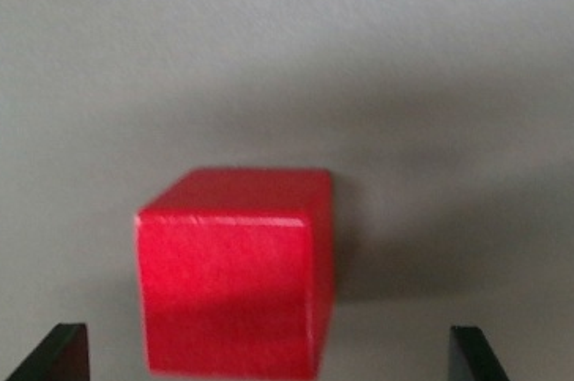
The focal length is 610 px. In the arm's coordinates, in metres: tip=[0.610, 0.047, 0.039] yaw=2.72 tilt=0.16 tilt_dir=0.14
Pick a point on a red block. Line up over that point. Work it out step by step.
Red block: pixel (235, 240)
Spot straight below the gripper: (270, 339)
Offset right in the picture ≈ -0.007 m
Offset up in the picture ≈ 0.031 m
Picture right, in the arm's axes = (cos(yaw), sin(yaw)) = (cos(2.72), sin(2.72)) = (-0.912, 0.409)
Picture up, in the arm's axes = (-sin(yaw), cos(yaw)) = (-0.409, -0.912)
Move = offset right · picture right + offset up · picture up = -0.007 · (-0.912, 0.409) + 0.031 · (-0.409, -0.912) = (-0.006, -0.031) m
Target = tip + move = (0.610, 0.047) + (-0.006, -0.031) = (0.604, 0.016) m
Length of the move = √((-0.006)² + (-0.031)²) = 0.032 m
Lined up before the move (within 0.02 m)? 0.032 ≥ 0.02, so no
